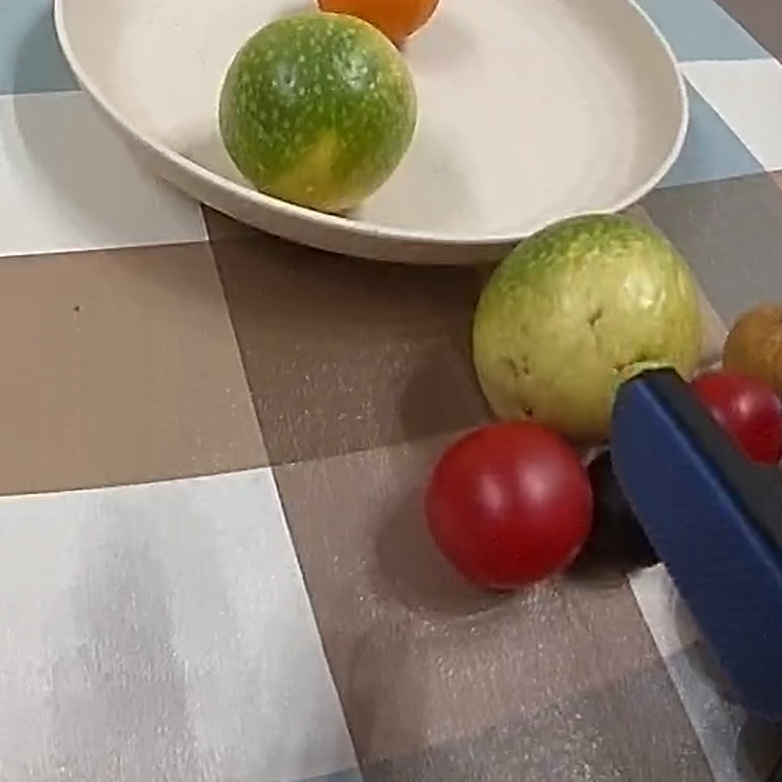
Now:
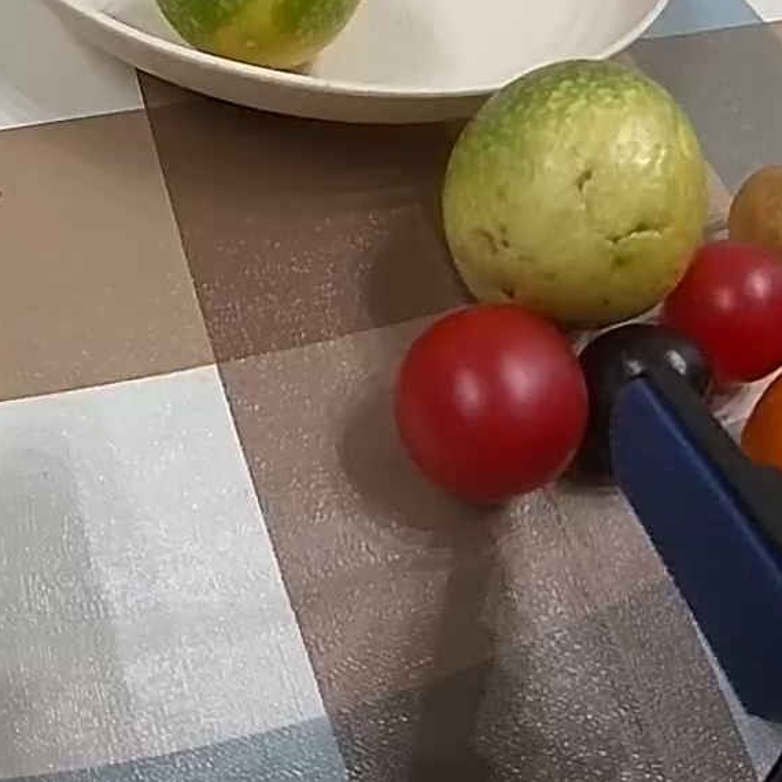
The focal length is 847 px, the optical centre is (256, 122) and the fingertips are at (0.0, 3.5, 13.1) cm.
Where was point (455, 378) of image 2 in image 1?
[479, 480]
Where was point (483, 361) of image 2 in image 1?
[503, 467]
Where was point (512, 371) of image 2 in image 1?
[528, 476]
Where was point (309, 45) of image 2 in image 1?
[359, 192]
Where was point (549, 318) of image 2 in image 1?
[562, 435]
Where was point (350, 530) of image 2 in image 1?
[383, 612]
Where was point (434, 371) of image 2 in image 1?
[460, 474]
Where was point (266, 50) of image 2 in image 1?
[322, 195]
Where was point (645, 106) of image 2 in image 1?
[650, 255]
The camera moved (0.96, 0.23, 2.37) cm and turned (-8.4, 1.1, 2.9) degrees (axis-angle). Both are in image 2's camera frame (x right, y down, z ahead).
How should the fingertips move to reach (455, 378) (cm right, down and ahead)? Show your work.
In image 1: (479, 480)
Lens distortion: too large to triangulate
Depth by eye ≈ 12.0 cm
Right of the camera ≈ 3.0 cm
Down from the camera ≈ 3.8 cm
From the fingertips = (right, down, depth) - fingertips = (3.0, 3.8, 12.0) - (0.0, 3.5, 13.1) = (3.0, 0.3, -1.1) cm
Between the fingers? maybe
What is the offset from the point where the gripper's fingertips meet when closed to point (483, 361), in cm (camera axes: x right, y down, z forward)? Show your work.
In image 1: (503, 467)
Lens distortion: too large to triangulate
Depth by eye ≈ 12.1 cm
Right of the camera ≈ 3.4 cm
Down from the camera ≈ 3.6 cm
From the fingertips = (right, down, depth) - fingertips = (3.4, 3.6, 12.1) - (0.0, 3.5, 13.1) = (3.4, 0.1, -1.0) cm
Between the fingers? maybe
